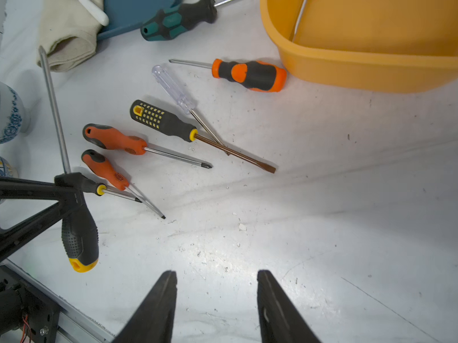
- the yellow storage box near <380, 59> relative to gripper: Right 0.10m / up 0.09m / forward 0.07m.
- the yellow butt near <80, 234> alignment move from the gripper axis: Left 0.12m / down 0.03m.
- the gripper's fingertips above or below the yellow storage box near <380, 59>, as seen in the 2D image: Below.
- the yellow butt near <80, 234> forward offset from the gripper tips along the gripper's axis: 0.06m.
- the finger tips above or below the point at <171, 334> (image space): Above.
